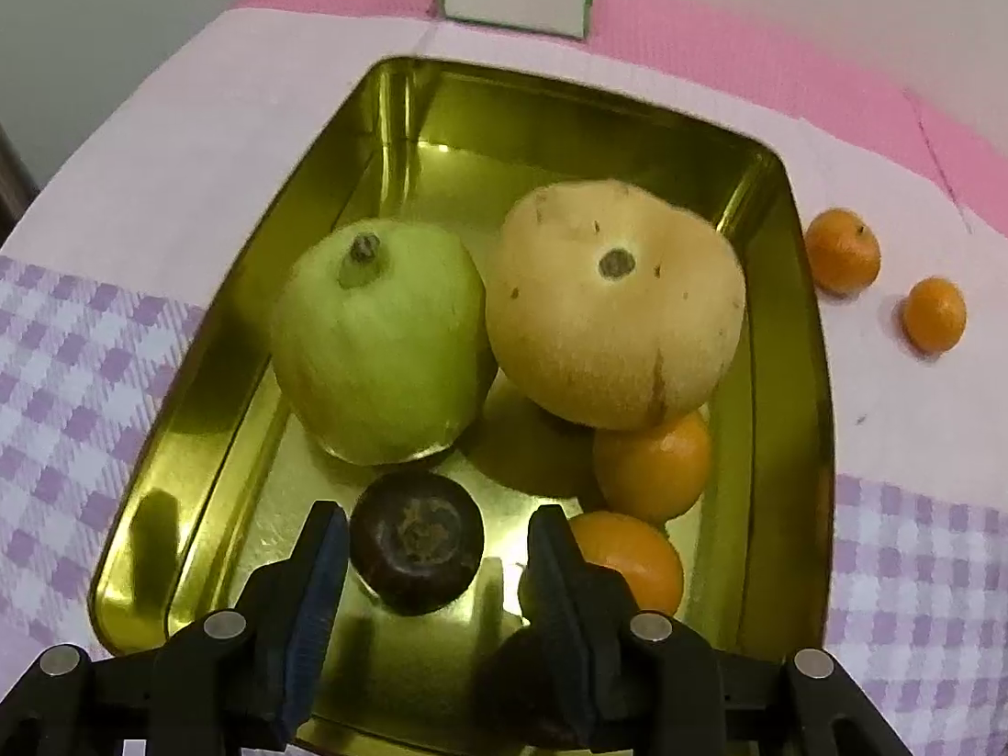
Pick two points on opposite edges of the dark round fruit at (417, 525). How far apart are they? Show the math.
True size ≈ 4.0 cm
Edges: (417, 470), (417, 616)
Size in the image = 616 - 470 = 146 px
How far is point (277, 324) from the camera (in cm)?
14.5
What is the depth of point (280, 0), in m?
0.342
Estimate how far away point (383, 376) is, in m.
0.134
